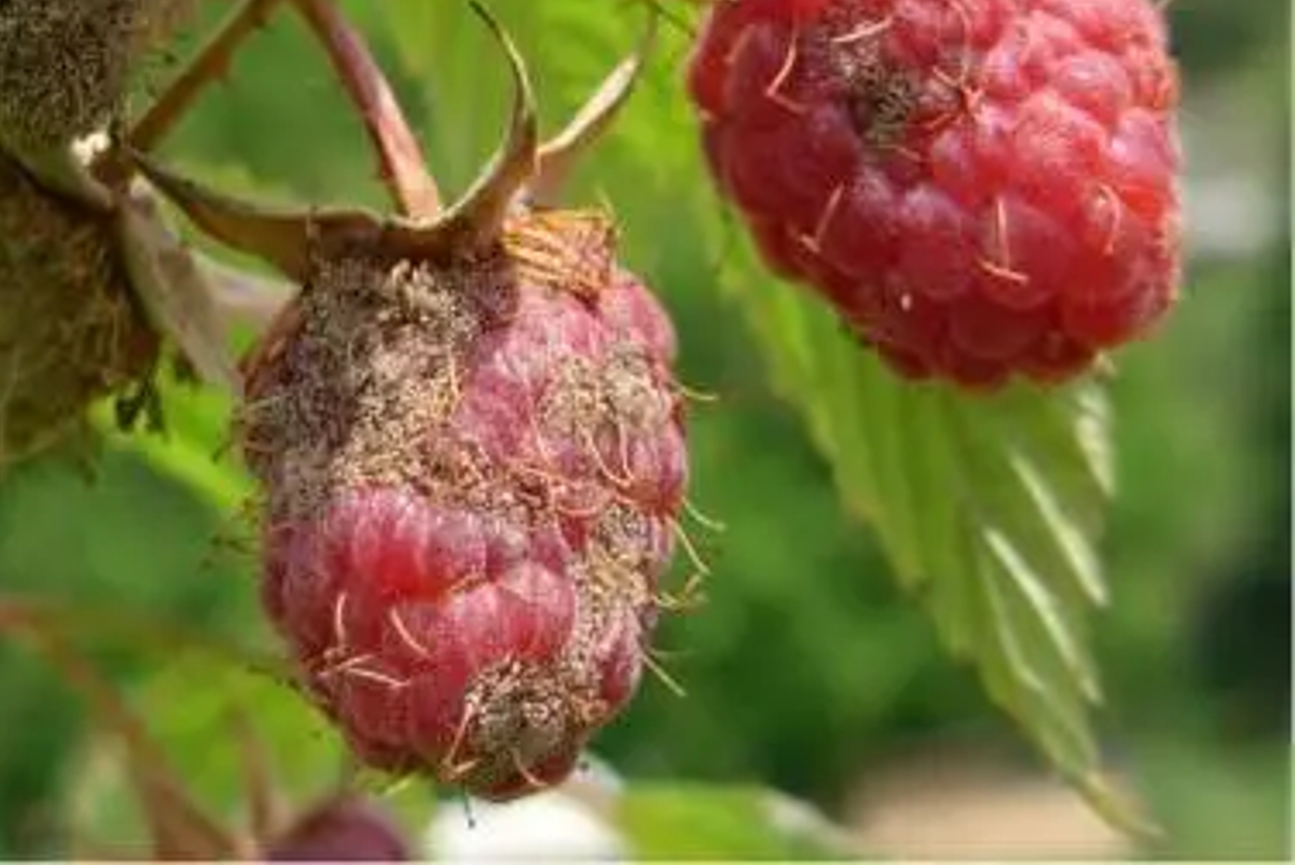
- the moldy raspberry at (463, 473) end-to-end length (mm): 26
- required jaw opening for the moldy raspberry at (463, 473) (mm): 15
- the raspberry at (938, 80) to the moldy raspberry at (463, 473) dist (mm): 28
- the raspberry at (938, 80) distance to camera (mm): 169
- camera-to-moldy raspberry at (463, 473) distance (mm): 153
